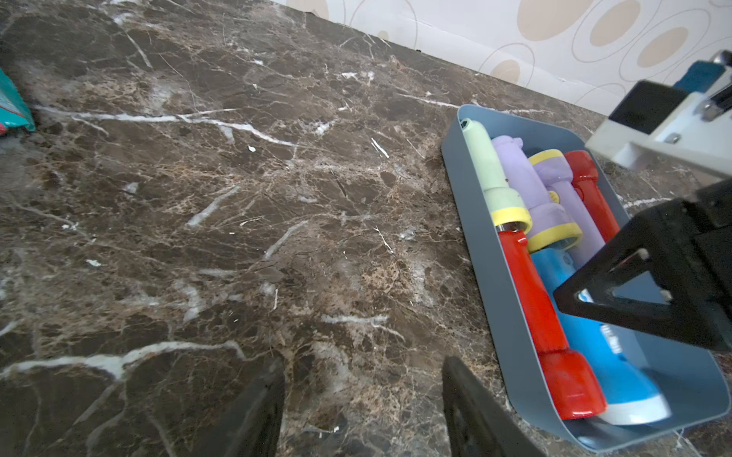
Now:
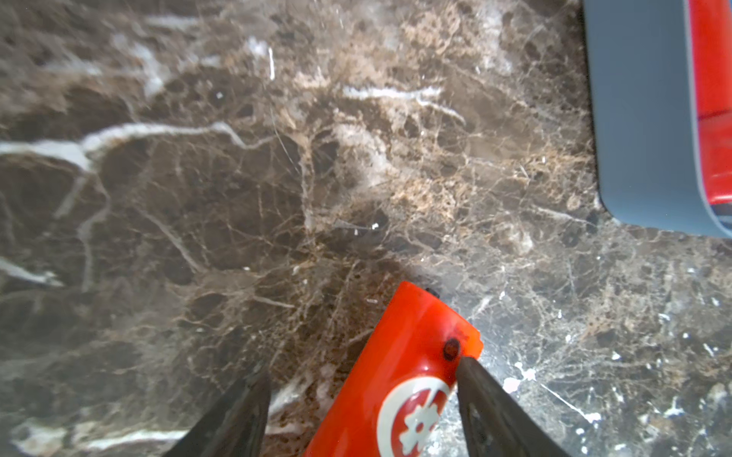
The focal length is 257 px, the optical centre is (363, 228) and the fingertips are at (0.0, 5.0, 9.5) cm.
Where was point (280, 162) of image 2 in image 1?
[270, 369]
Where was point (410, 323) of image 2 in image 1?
out of view
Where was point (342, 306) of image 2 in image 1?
out of view
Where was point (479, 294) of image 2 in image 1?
out of view
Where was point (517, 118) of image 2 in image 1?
[440, 336]
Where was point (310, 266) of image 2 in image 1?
out of view
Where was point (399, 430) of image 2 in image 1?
out of view
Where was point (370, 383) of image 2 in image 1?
out of view
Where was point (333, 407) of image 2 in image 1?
out of view
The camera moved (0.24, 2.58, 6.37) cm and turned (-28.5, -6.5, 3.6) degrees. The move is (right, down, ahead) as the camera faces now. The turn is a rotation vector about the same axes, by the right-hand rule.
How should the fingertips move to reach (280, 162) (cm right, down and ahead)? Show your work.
Same point in image 1: (270, 369)
Lens distortion: small, but non-square pixels can throw off triangulation
Depth ≈ 11.2 cm
Right of the camera ≈ -3.6 cm
Down from the camera ≈ -2.7 cm
From the fingertips = (right, down, depth) - fingertips = (-3.6, -2.7, 11.2) - (0.0, 5.0, 9.5) = (-3.6, -7.7, 1.7) cm
Would the fingertips close on that exact spot? no
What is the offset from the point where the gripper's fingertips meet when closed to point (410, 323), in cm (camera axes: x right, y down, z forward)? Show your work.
Same point in image 1: out of view, so can't triangulate
Depth ≈ 9.2 cm
Right of the camera ≈ 1.7 cm
Down from the camera ≈ 3.2 cm
From the fingertips = (right, down, depth) - fingertips = (1.7, 3.2, 9.2) - (0.0, 5.0, 9.5) = (1.7, -1.8, -0.3) cm
Would the fingertips close on that exact spot? maybe
